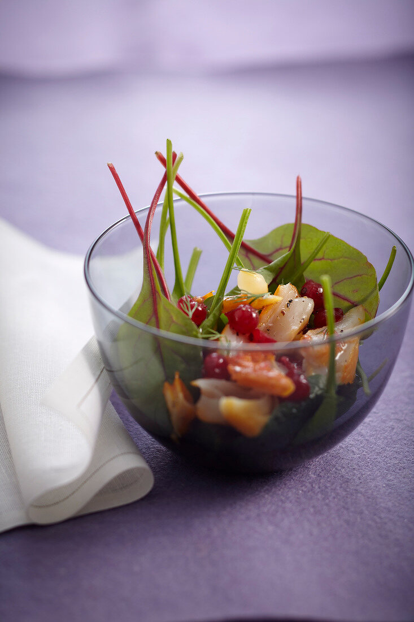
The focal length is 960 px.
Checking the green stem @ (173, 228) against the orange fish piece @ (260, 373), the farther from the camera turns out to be the green stem.
